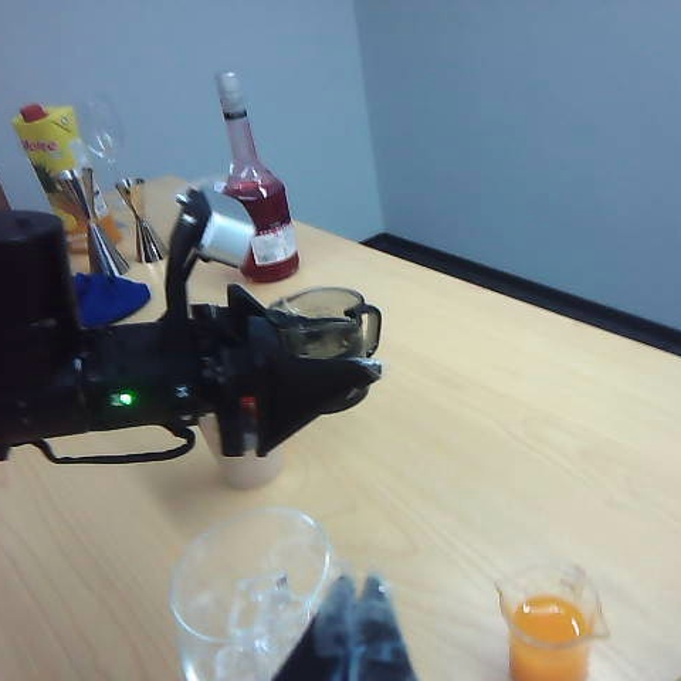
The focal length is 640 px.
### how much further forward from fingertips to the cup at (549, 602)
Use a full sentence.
Projected onto the approach axis, the distance from the fingertips to the cup at (549, 602) comes to 20.7cm.

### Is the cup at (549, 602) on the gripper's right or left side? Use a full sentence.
In the photo, the cup at (549, 602) is found to the right of the gripper.

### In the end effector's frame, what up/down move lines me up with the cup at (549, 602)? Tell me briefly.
Move the gripper 28.2cm down.

